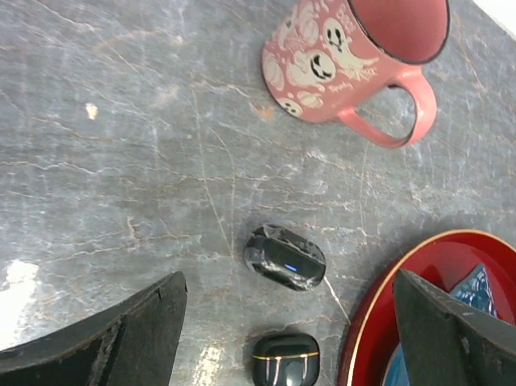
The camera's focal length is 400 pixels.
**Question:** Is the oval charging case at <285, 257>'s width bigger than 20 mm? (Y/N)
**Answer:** Y

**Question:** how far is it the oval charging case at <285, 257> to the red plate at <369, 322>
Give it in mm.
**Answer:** 104 mm

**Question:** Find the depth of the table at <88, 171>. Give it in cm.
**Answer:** 25.3 cm

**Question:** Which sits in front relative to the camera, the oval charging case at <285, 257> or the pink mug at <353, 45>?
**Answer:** the pink mug

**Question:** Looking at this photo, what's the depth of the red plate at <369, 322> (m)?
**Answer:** 0.335 m

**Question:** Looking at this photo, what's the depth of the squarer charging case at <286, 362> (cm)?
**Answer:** 28.3 cm

